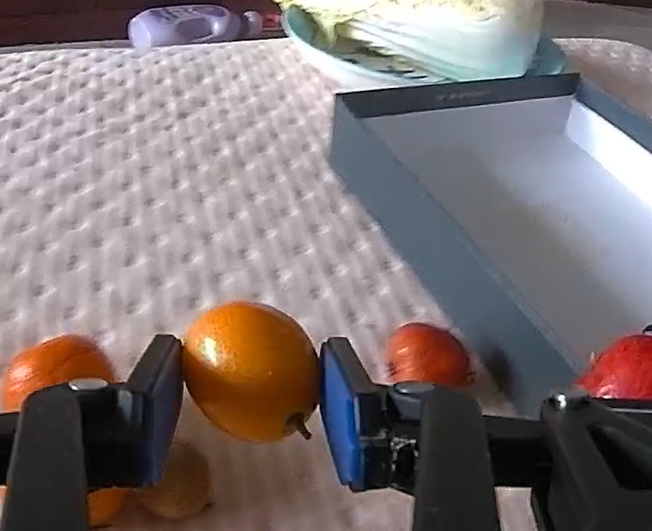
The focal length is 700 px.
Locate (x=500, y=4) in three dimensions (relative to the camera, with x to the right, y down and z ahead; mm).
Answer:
(117, -166, 427)

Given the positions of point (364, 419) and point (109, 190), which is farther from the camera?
point (109, 190)

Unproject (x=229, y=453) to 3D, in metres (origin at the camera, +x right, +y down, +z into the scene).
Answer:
(-0.031, 0.062, 0.227)

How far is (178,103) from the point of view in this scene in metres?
0.420

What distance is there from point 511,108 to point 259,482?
0.280 m

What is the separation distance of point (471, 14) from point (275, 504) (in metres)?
0.338

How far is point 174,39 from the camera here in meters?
1.555

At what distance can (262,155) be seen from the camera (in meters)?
0.382

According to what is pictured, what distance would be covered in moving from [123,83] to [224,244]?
0.179 meters

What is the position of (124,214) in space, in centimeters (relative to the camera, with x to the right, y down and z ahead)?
(-9.6, -2.4, 32.5)

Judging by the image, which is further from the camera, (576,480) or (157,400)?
(157,400)

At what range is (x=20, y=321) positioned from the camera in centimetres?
26.1

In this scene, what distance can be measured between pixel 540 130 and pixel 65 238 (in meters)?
0.286

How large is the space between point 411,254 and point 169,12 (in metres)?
1.489

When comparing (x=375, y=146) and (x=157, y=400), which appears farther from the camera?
(x=375, y=146)

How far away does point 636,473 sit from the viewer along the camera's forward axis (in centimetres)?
8.6

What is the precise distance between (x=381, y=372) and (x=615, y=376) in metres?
0.123

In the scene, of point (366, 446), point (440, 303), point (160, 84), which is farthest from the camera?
point (160, 84)

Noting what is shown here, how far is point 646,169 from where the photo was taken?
0.377 m

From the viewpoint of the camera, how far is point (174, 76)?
1.470ft

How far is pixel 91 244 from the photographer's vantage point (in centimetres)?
30.6

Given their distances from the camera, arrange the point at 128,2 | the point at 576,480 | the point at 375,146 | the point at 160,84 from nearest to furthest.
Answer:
1. the point at 576,480
2. the point at 375,146
3. the point at 160,84
4. the point at 128,2

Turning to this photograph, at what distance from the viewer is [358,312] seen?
289mm
